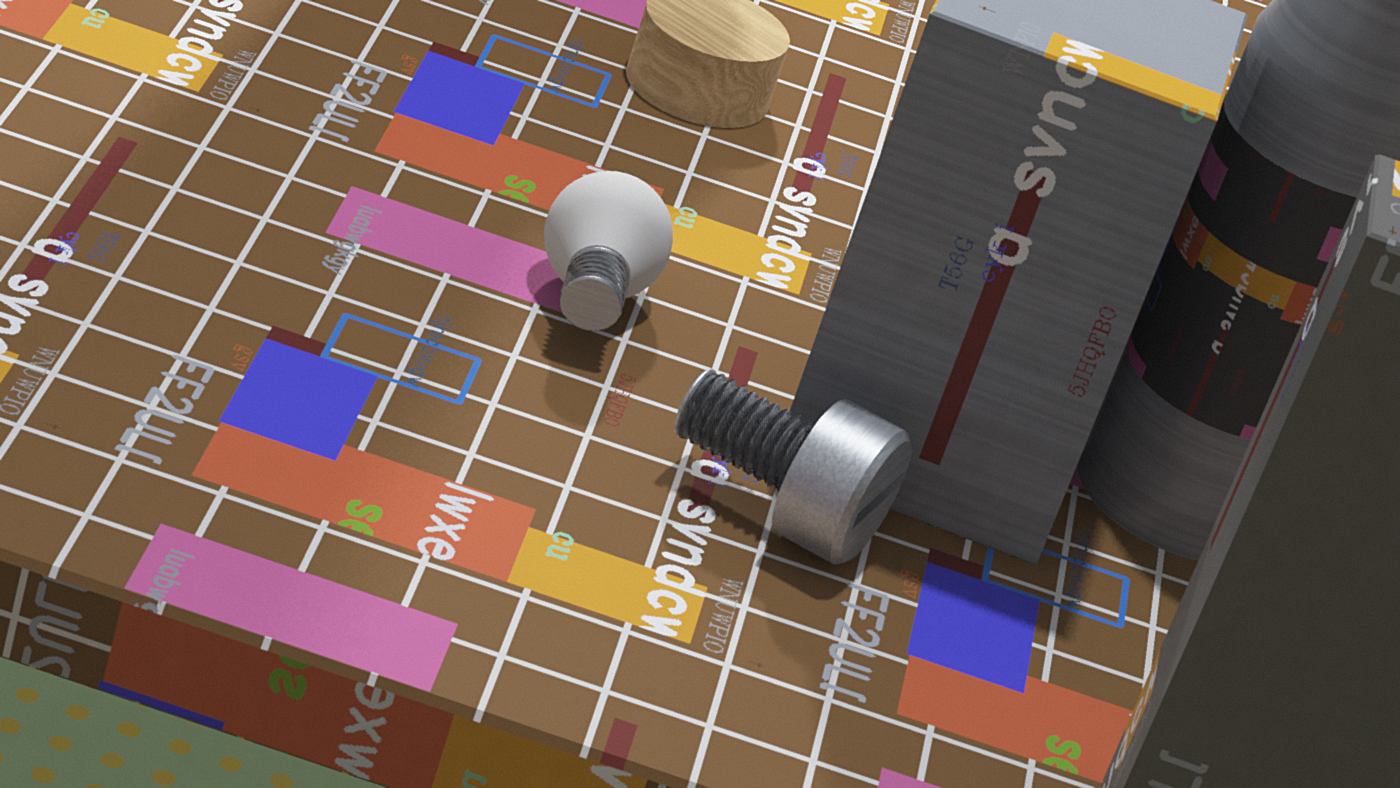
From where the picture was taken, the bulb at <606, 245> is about 97 cm away.
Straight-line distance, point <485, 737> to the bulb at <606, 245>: 18 cm.
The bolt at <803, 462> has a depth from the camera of 90 cm.
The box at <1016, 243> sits 90 cm from the camera.
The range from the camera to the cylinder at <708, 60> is 108 cm.
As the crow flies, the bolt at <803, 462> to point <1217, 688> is 14 cm.
